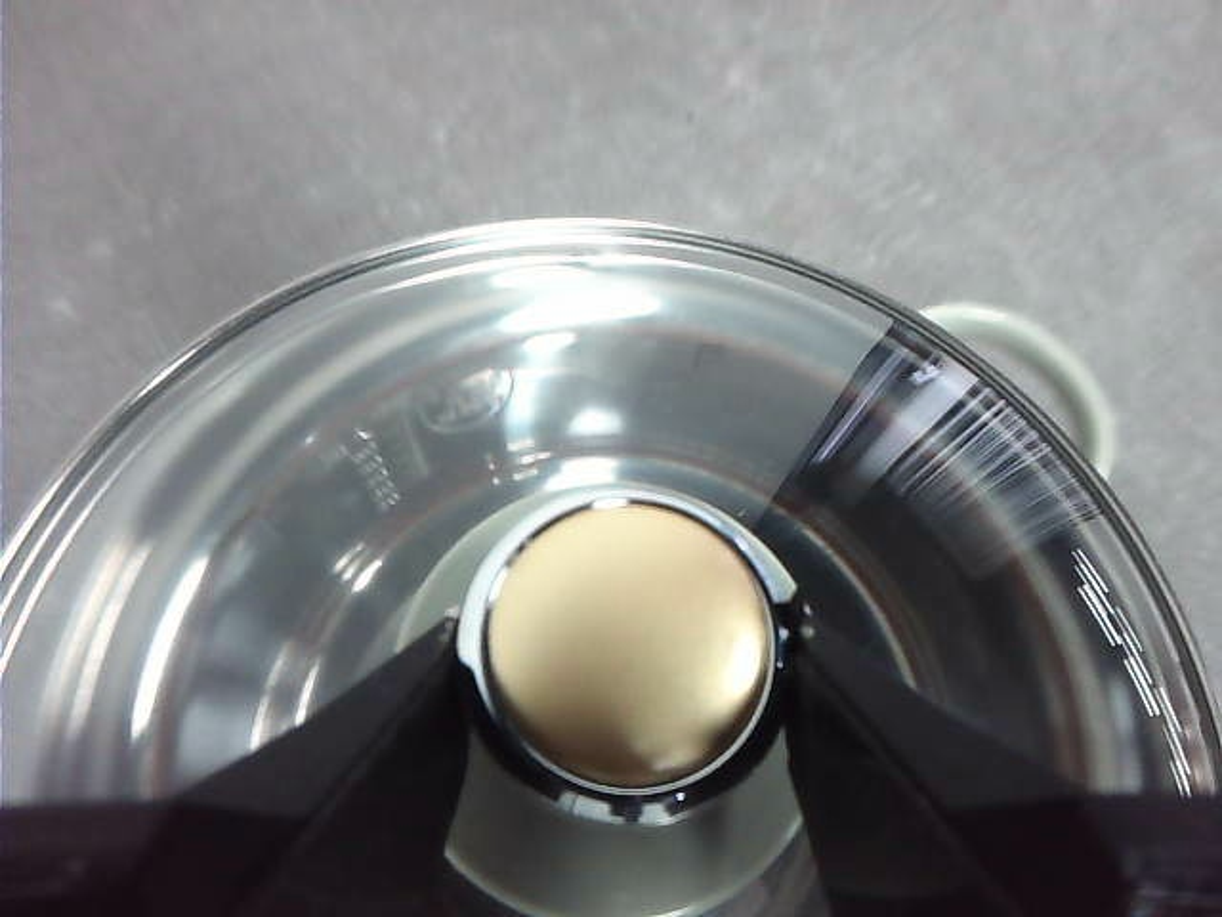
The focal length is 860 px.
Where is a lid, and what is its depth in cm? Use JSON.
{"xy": [401, 428], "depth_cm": 20.5}
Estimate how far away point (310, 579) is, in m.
0.204
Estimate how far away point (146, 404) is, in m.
0.174
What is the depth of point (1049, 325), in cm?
40.1
